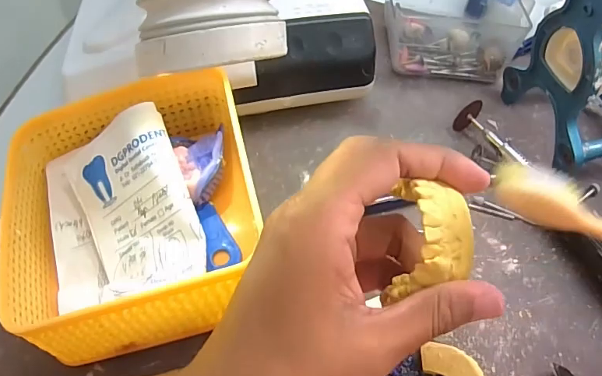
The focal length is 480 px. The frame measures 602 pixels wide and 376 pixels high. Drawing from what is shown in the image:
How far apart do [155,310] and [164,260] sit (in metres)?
0.039

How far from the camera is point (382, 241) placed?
0.203 m

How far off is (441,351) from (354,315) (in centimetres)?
8.1

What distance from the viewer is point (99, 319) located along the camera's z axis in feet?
0.627

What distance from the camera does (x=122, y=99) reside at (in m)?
0.263

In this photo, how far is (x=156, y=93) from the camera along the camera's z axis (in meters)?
0.267

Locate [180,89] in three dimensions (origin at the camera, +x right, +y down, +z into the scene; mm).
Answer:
(-70, -59, 271)

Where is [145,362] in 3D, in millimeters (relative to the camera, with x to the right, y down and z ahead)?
(-82, 85, 226)

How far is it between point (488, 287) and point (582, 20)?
0.173 metres

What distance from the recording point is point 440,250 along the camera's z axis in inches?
6.53

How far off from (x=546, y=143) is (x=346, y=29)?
6.43 inches

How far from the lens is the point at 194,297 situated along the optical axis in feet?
0.647

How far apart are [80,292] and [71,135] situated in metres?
0.093

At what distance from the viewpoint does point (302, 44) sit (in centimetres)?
27.7

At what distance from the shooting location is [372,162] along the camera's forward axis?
0.563ft

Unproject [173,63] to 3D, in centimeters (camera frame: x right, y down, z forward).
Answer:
(-4.8, -4.8, 17.1)

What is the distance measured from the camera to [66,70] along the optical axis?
268mm
